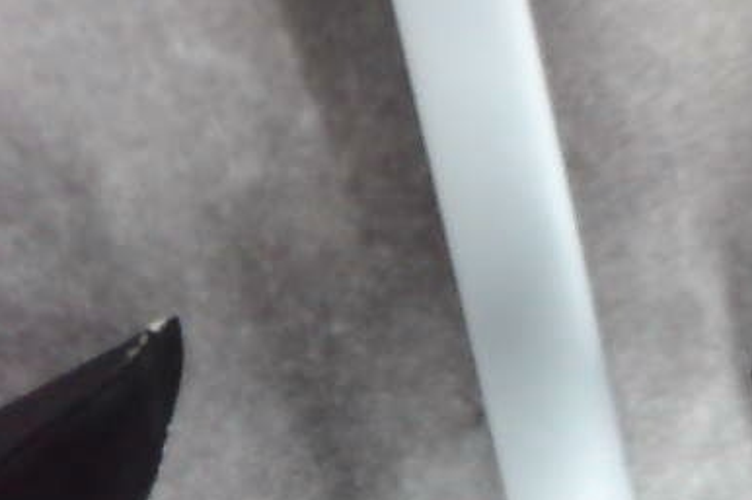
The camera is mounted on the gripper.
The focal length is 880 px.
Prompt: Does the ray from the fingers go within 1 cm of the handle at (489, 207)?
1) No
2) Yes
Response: 1) No

